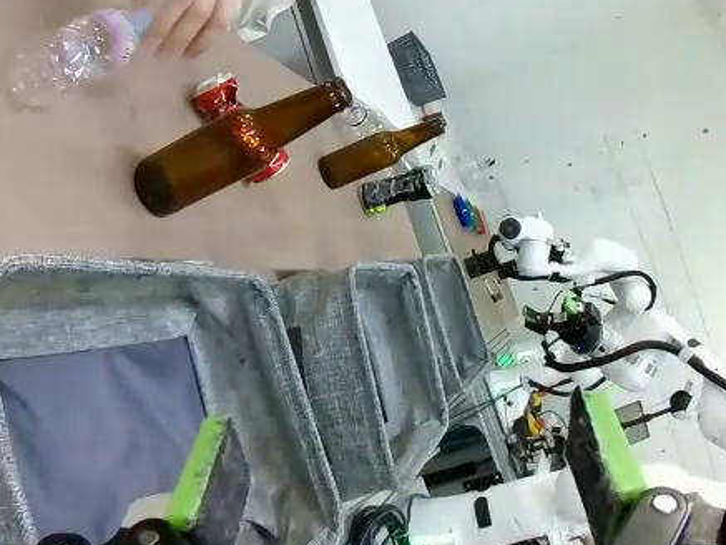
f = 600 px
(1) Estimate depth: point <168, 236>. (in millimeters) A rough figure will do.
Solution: 500
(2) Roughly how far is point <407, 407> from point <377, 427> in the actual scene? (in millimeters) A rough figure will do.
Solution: 279
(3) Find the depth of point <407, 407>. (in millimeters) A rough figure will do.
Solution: 793
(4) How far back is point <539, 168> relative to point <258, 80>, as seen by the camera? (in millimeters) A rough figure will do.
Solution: 2858
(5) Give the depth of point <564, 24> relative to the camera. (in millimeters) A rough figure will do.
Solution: 3187
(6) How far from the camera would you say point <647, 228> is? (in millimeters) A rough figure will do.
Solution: 3406
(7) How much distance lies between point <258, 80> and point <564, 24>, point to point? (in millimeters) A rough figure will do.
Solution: 2984
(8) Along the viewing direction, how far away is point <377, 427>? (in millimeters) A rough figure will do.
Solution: 521
